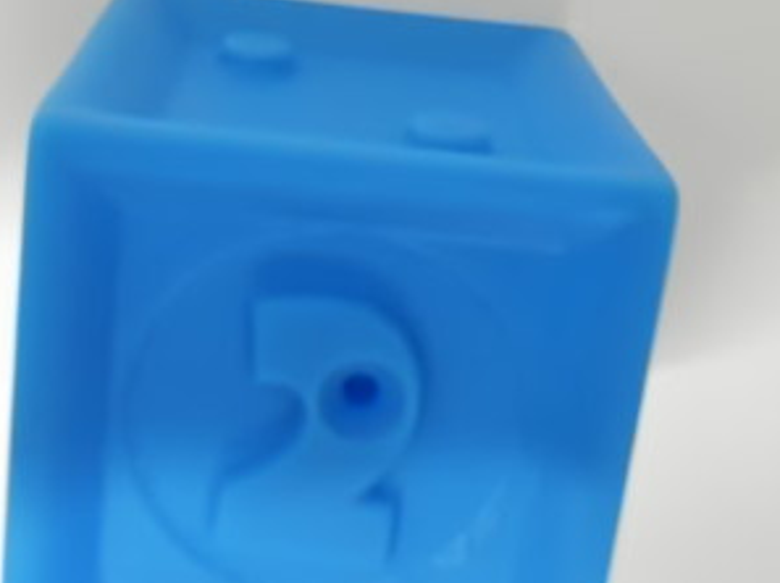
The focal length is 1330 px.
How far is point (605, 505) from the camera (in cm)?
11.8
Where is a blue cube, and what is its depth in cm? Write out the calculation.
Position in the image: (350, 248)
Endpoints: (19, 318), (641, 378)
Size in pixels = sqrt((641 - 19)**2 + (378 - 318)**2) = 625 px
True size ~ 5.3 cm
Depth = focal length * true size / size in pixels = 1330 * 5.3 / 625 = 11.3 cm
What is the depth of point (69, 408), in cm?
11.5
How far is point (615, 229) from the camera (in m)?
0.111
